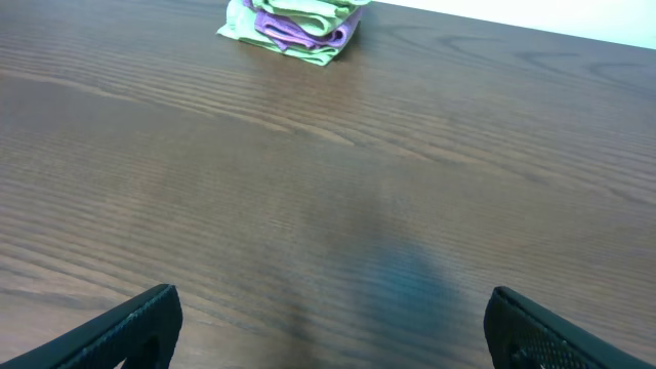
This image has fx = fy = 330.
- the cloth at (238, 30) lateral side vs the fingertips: left
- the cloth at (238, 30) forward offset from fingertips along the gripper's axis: 15.3 in
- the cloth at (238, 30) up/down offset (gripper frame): 2.5 in up
